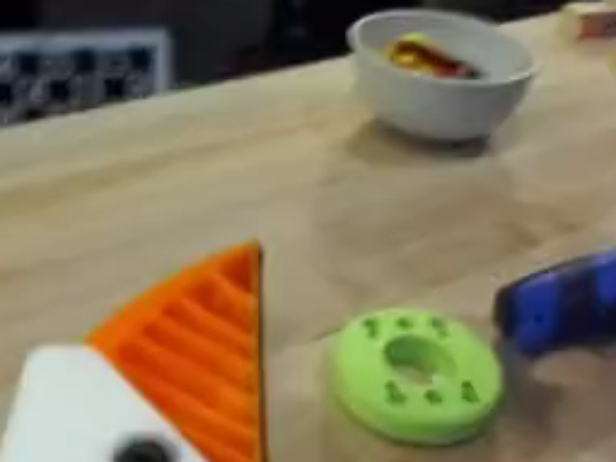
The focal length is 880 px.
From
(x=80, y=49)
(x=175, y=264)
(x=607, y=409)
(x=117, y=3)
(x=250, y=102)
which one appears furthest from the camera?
(x=117, y=3)

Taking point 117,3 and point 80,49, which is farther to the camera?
point 117,3

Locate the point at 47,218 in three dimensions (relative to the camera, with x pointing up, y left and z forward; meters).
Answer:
(0.008, 0.172, 0.570)

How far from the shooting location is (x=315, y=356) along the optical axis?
1.611 ft

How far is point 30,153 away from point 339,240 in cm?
23.8

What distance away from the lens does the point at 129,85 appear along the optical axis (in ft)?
5.278

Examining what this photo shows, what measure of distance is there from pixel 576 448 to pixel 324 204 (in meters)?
0.247

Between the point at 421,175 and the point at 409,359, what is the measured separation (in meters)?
0.227

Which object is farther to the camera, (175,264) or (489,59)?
(489,59)

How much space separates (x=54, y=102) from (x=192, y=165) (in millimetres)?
994

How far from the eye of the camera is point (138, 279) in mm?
528

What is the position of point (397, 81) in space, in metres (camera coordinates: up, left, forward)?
(0.113, -0.067, 0.672)

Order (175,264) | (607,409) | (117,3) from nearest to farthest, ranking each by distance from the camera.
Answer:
1. (607,409)
2. (175,264)
3. (117,3)

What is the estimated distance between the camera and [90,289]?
51.6 centimetres

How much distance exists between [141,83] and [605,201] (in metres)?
1.105

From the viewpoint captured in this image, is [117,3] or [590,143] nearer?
[590,143]

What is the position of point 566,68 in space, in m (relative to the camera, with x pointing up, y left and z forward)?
(0.164, -0.261, 0.914)

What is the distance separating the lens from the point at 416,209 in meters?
0.638

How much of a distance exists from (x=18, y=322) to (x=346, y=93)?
0.409m

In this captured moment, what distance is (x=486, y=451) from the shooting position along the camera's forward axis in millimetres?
452

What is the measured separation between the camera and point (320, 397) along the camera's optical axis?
1.530 ft

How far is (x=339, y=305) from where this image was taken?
0.534m

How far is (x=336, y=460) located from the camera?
1.416 ft
